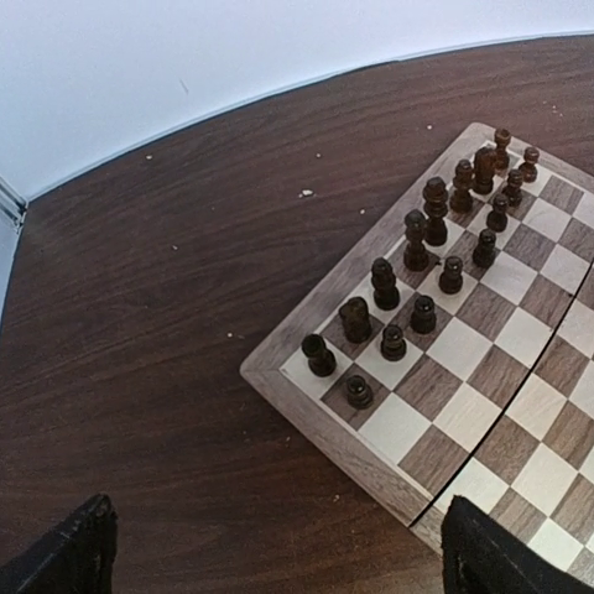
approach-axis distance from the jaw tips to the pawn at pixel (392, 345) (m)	0.132
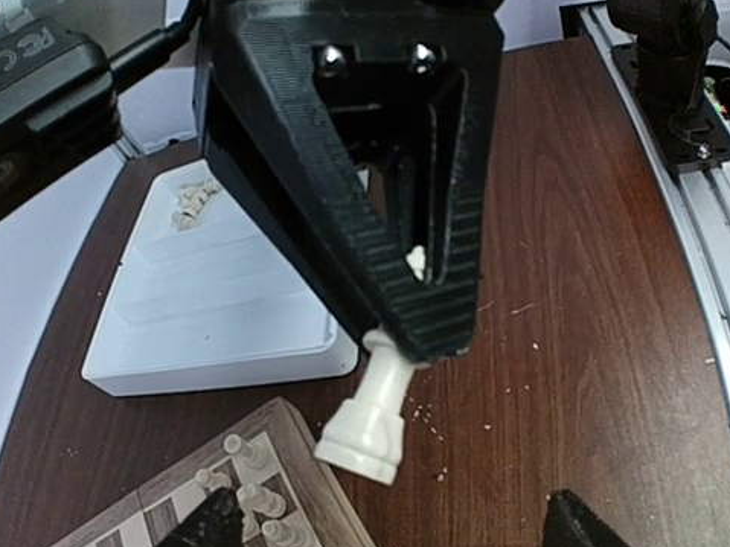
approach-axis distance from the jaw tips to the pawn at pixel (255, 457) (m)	0.168
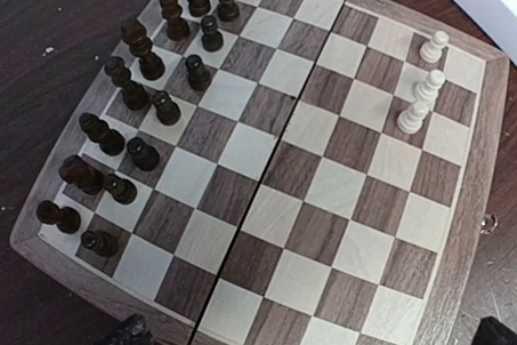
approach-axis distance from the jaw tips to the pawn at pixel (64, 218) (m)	0.095
